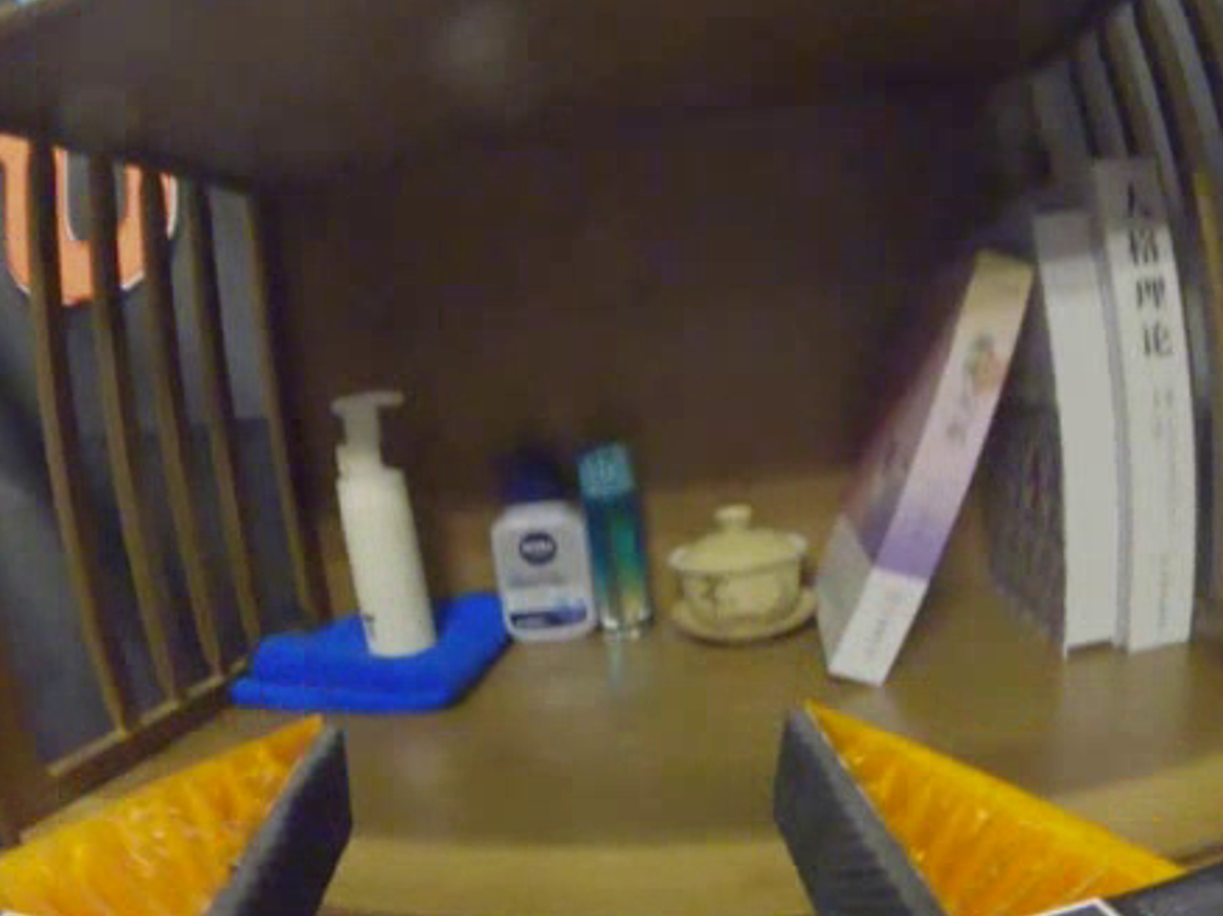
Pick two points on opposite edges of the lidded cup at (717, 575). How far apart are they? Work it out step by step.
Real size ≈ 7.9 cm
Endpoints: (665, 575), (805, 575)
Size in pixels = 805 - 665 = 140 px
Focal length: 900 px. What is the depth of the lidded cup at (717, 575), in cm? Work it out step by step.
Depth = focal length · real size / size in pixels = 900 · 7.9 / 140 = 50.8 cm
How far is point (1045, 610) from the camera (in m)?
0.402
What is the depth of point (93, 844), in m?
0.093
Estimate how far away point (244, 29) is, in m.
0.330
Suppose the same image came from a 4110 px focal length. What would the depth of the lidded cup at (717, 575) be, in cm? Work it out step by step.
Depth = focal length · real size / size in pixels = 4110 · 7.9 / 140 = 231.9 cm
